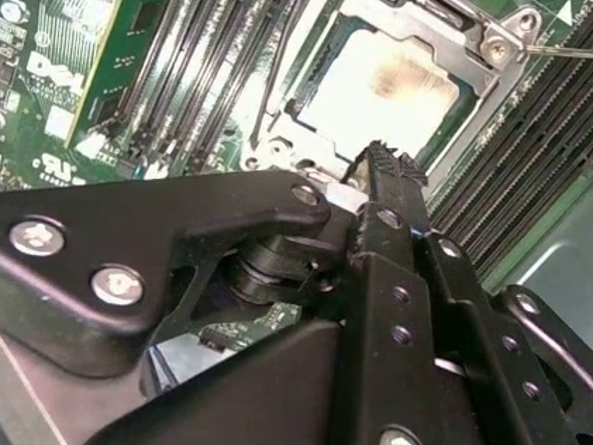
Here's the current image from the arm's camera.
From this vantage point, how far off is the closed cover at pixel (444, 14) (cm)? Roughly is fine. 18
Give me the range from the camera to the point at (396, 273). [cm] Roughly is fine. 10
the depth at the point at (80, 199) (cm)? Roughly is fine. 8
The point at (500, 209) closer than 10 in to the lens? Yes.
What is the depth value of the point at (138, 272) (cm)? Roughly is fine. 7
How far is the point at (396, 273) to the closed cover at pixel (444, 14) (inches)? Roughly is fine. 4
